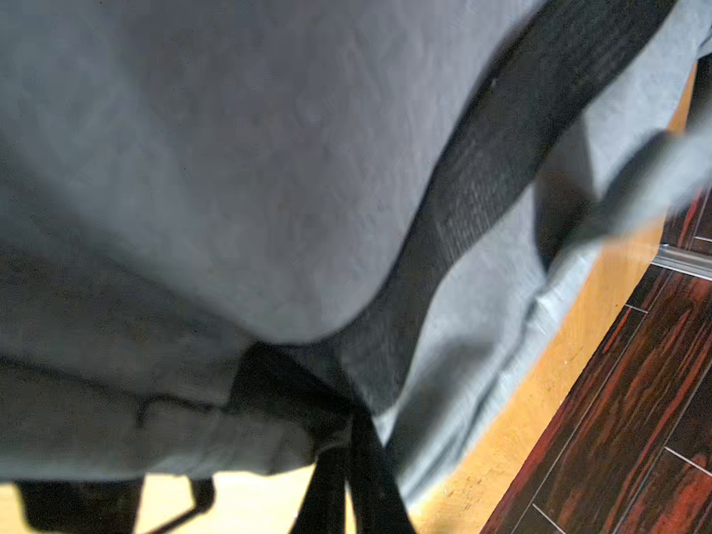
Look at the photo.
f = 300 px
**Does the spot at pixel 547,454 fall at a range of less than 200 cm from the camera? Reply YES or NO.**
YES

